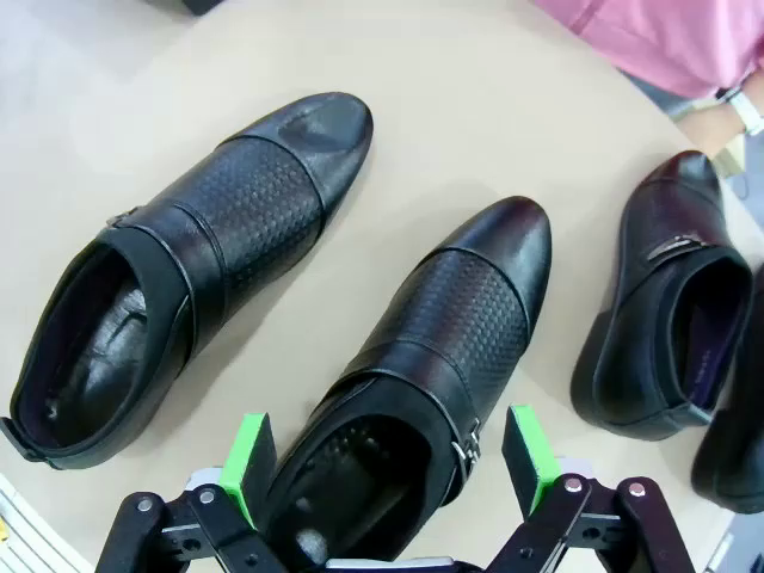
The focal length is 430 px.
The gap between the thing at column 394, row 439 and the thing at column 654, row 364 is 0.047 m.
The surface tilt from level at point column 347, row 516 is 10 deg.
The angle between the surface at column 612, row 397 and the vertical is 11 deg.
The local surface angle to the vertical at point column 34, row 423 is 31 deg.
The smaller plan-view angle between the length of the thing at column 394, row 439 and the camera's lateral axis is 51 deg.
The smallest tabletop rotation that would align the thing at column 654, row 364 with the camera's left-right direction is 59 deg.
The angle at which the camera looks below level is 77 deg.
